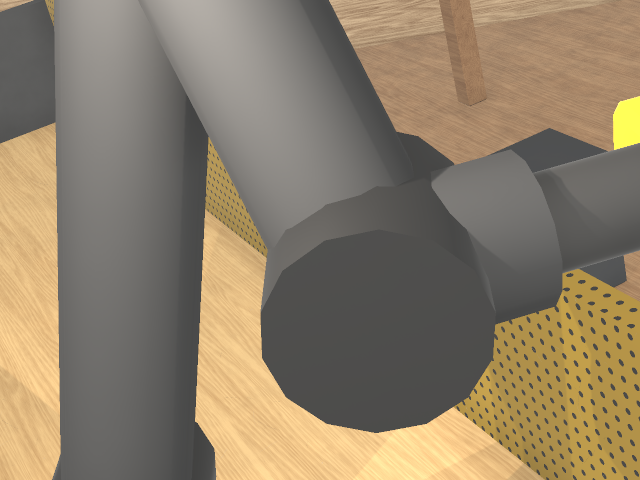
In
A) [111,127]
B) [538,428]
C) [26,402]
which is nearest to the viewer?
[111,127]

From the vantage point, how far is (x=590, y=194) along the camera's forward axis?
513 millimetres

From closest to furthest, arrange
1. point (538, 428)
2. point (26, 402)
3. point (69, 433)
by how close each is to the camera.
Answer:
point (69, 433)
point (538, 428)
point (26, 402)

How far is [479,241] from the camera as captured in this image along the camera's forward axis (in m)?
0.491

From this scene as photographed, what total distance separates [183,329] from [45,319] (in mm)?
610

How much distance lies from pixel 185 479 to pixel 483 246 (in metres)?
0.251

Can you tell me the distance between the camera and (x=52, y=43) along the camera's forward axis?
1.660m

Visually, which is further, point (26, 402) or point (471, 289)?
point (26, 402)

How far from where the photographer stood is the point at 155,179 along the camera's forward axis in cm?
55.5

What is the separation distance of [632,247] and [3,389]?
0.706 metres

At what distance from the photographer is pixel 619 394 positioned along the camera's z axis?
0.681 meters

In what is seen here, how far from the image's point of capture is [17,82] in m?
1.655

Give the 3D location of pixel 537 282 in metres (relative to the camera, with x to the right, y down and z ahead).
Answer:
(0.089, 0.017, 0.502)

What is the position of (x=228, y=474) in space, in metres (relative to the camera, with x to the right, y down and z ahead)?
(-0.067, 0.172, 0.900)

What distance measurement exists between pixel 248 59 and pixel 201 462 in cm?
29.6

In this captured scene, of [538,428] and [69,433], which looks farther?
[538,428]

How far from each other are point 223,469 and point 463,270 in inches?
19.21

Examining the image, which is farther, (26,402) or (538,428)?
(26,402)

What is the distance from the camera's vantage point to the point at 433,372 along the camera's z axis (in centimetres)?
48.4

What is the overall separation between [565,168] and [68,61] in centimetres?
22.1

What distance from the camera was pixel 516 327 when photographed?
30.01 inches

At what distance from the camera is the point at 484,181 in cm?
50.3

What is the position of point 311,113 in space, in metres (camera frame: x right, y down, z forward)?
(-0.003, -0.050, 0.483)
